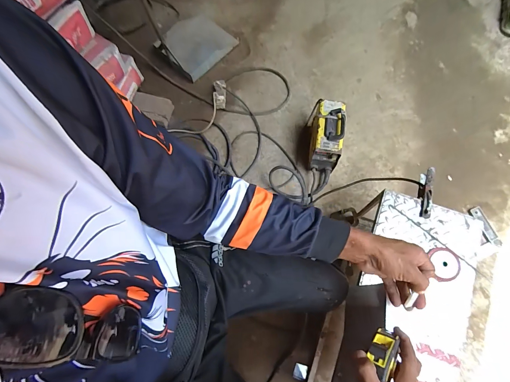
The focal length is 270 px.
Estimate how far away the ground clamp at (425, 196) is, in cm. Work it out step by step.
Endpoints: (429, 167), (424, 218)
True span: about 15.6 cm
Span in pixels = sqrt((429 - 424)^2 + (218 - 167)^2) = 51 px
Depth = focal length * true span / span in pixels = 270 * 15.6 / 51 = 82.6 cm
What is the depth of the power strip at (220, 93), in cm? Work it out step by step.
Endpoints: (219, 80), (220, 109)
True span: about 13.0 cm
Span in pixels = sqrt((220 - 219)^2 + (109 - 80)^2) = 29 px
Depth = focal length * true span / span in pixels = 270 * 13.0 / 29 = 121.0 cm
